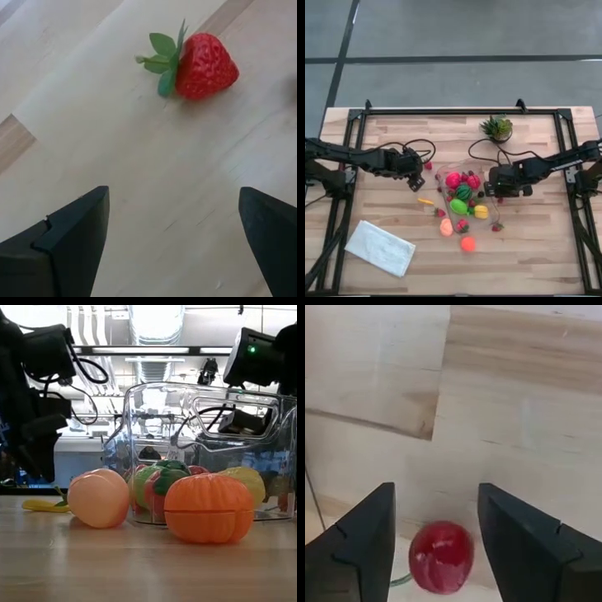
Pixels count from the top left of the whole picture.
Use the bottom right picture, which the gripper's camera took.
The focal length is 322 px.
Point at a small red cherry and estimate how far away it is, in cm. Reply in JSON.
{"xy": [441, 555], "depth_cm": 10.6}
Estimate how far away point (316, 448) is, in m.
0.124
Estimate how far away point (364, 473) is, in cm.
12.2
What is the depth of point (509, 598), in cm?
8.3
